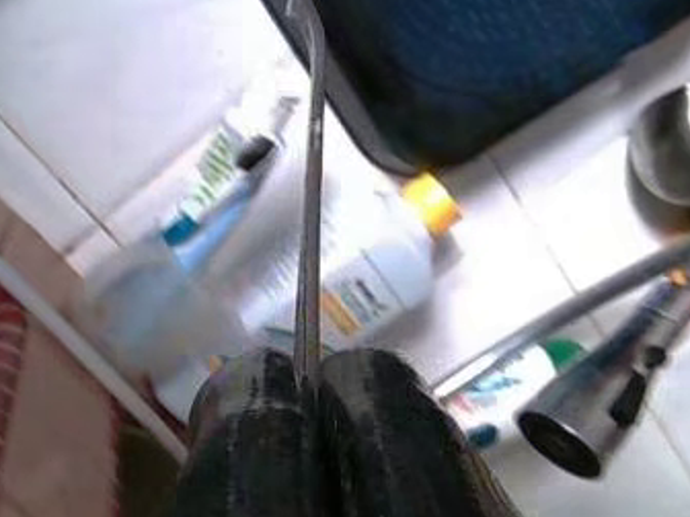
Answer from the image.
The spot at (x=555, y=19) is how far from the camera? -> The spot at (x=555, y=19) sits about 0.523 m away.
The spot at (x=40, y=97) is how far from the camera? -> The spot at (x=40, y=97) sits about 0.502 m away.
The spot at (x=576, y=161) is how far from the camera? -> The spot at (x=576, y=161) sits about 0.614 m away.
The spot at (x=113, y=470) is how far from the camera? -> The spot at (x=113, y=470) sits about 0.391 m away.
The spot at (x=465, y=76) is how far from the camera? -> The spot at (x=465, y=76) sits about 0.524 m away.
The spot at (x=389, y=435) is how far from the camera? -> The spot at (x=389, y=435) sits about 0.073 m away.
